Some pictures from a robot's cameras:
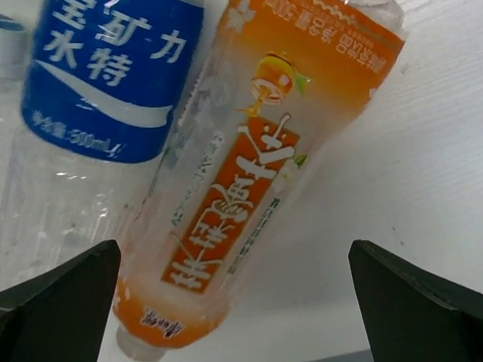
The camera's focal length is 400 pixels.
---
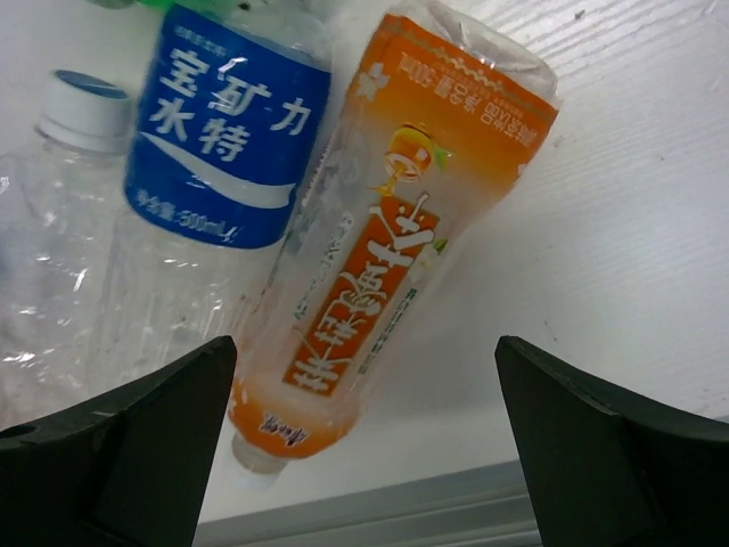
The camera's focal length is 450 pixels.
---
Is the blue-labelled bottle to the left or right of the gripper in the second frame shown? Left
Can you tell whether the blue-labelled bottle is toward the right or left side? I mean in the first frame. Left
